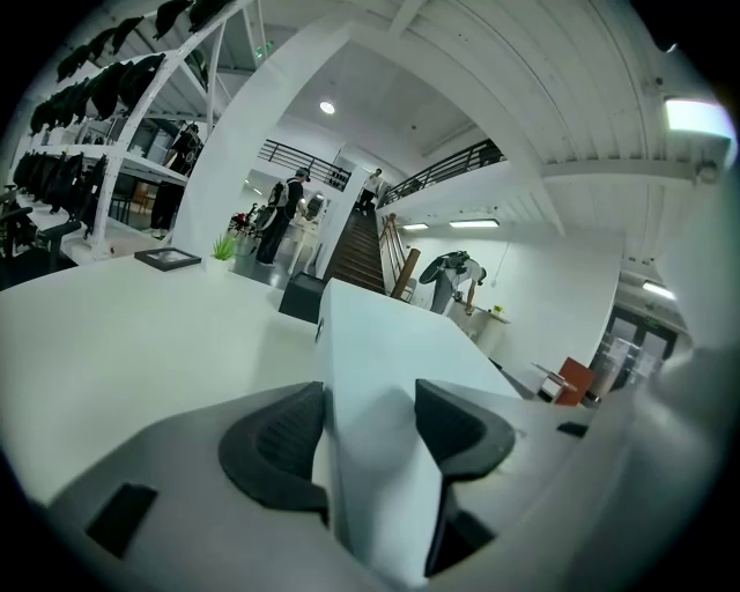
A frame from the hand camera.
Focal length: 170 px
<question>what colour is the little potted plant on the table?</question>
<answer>The plant is green.</answer>
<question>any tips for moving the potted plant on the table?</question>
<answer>Grip it by the pot rather than the leaves, and keep it upright so it doesn't tip.</answer>
<question>Work out how far the spot at (380,380) is from the camera's viewpoint.</question>
<answer>Around 0.11 meters.</answer>
<question>how far away is the spot at (236,368) from the camera in this shot</question>
<answer>Around 0.19 meters.</answer>
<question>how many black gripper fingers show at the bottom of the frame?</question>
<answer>Two black gripper fingers are visible.</answer>
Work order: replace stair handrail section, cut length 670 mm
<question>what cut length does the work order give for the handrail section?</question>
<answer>670 mm</answer>
<question>What's the z-distance of the spot at (412,183) from the camera?</question>
<answer>Around 5.28 meters.</answer>
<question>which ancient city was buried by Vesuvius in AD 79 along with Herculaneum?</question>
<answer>Pompeii</answer>
